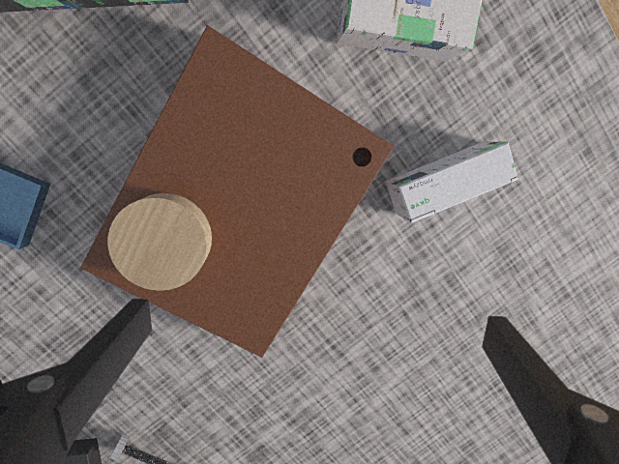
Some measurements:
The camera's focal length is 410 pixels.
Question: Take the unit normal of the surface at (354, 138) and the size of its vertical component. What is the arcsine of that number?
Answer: 90°

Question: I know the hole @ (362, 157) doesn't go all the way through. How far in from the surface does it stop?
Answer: 1.6 cm

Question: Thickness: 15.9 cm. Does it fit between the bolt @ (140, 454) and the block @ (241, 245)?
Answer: No

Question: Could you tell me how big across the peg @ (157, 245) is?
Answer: 4.6 cm

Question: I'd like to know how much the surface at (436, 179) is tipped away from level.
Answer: 1°

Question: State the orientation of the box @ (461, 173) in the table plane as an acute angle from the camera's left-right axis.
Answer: 22°

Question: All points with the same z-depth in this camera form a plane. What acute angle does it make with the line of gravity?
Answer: 76°

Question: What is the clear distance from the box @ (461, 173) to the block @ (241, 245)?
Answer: 1.3 cm

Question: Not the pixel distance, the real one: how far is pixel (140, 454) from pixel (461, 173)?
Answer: 25.9 cm

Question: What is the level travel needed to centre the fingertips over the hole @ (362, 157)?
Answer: 5.7 cm

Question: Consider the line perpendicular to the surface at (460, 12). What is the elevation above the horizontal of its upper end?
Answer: 90°

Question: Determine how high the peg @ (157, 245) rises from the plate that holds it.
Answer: 1.7 cm

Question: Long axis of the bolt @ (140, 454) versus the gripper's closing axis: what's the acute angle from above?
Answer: 29°

